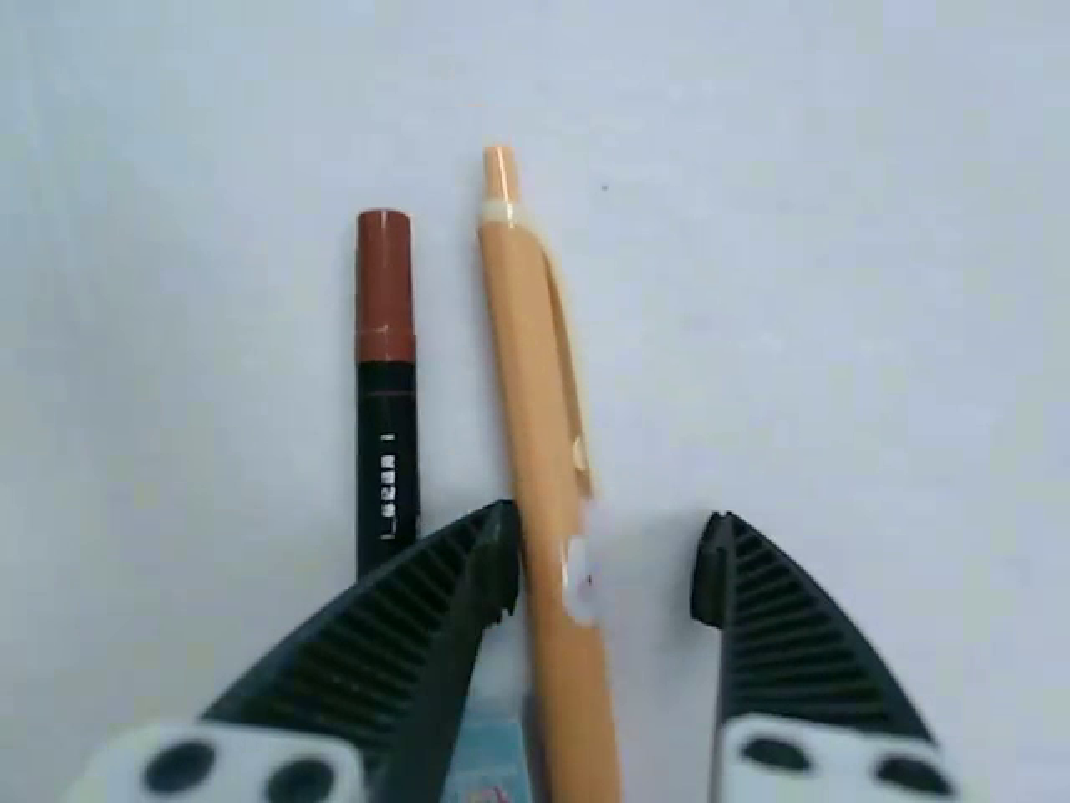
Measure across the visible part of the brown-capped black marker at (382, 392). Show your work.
Actual size ~ 1.1 cm
Edges: (357, 393), (415, 392)
Size in the image = sqrt((415 - 357)**2 + (393 - 392)**2) = 58 px
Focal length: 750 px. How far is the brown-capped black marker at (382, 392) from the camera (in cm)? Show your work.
Depth = focal length * actual size / size in the image = 750 * 1.1 / 58 = 14.2 cm
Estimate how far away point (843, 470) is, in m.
0.149
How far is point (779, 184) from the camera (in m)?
0.151
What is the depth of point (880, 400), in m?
0.149
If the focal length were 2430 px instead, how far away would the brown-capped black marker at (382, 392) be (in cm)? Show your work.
Depth = focal length * actual size / size in the image = 2430 * 1.1 / 58 = 46.1 cm
